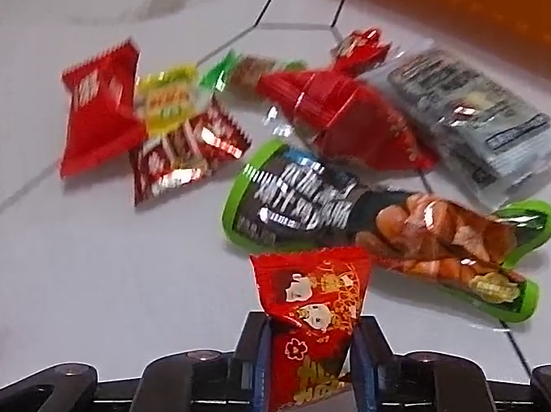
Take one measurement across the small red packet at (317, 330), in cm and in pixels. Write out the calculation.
Real size ≈ 3.5 cm
Endpoints: (309, 251), (325, 397)
Apparent size = sqrt((325 - 309)^2 + (397 - 251)^2) = 147 px
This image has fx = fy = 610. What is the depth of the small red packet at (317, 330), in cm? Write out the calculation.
Distance from the camera = focal length * real size / apparent size = 610 * 3.5 / 147 = 14.5 cm
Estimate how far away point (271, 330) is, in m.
0.130
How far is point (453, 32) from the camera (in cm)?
30.9
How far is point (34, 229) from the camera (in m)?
0.254
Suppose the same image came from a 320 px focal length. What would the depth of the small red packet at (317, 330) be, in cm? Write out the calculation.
Distance from the camera = focal length * real size / apparent size = 320 * 3.5 / 147 = 7.6 cm
